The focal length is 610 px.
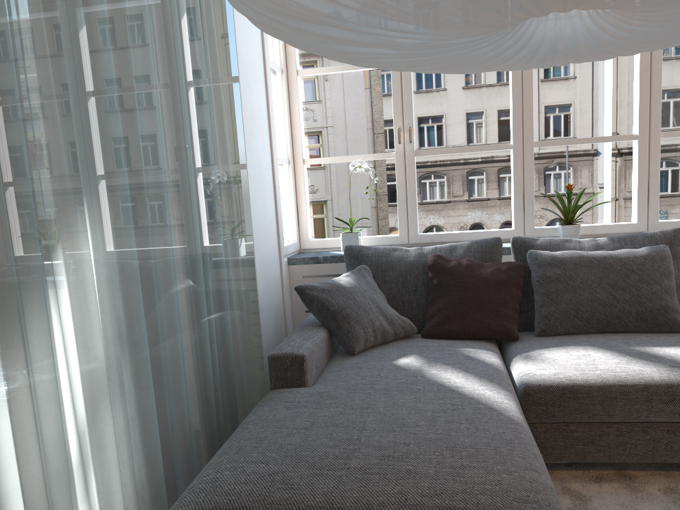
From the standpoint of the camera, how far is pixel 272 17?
1284mm

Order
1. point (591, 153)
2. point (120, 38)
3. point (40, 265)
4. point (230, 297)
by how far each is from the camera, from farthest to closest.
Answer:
point (591, 153), point (230, 297), point (120, 38), point (40, 265)

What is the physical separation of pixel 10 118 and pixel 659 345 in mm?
2467

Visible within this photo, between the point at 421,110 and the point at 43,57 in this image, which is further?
the point at 421,110

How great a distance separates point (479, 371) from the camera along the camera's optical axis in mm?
2334

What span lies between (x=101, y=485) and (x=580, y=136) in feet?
186

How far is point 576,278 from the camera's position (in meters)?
2.84

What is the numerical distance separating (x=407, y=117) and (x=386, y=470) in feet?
8.42

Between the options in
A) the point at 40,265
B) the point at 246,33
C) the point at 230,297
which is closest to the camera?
the point at 40,265

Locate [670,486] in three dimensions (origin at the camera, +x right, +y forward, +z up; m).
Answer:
(1.22, 2.18, -0.85)

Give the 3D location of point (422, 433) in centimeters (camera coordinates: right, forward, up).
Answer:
(24, 174, -52)

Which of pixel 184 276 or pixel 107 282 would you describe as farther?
pixel 184 276

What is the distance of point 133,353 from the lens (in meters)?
1.74

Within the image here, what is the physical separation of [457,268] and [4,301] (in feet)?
7.07

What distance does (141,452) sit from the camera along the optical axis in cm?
174

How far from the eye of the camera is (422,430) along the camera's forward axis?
5.78ft

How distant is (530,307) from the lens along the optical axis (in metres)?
2.98

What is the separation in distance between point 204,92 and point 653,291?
214 cm

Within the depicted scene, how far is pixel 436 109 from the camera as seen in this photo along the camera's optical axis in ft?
192

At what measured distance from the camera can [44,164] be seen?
141 centimetres

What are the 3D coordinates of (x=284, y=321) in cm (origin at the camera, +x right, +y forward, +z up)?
(-31, 342, -38)

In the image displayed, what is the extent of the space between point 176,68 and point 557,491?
2.06 metres

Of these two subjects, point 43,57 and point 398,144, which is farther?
point 398,144
